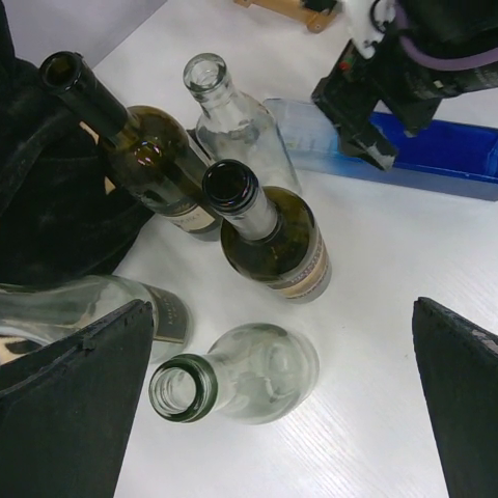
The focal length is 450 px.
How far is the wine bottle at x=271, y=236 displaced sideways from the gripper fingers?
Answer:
0.7 cm left
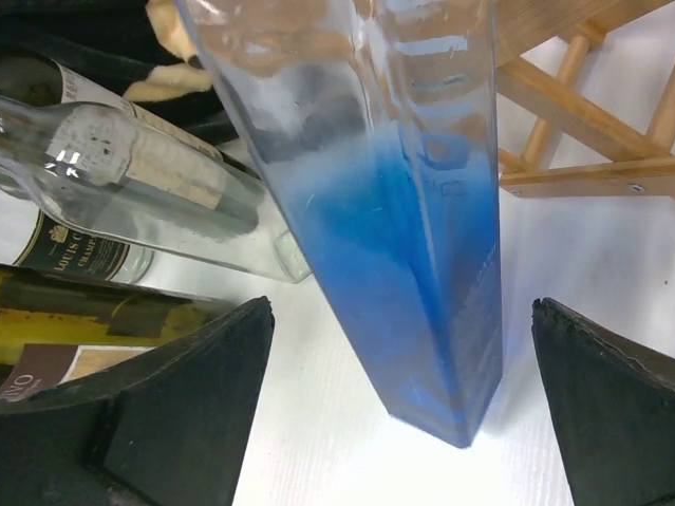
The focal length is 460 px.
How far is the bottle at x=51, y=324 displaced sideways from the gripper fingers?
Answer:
19.2 cm left
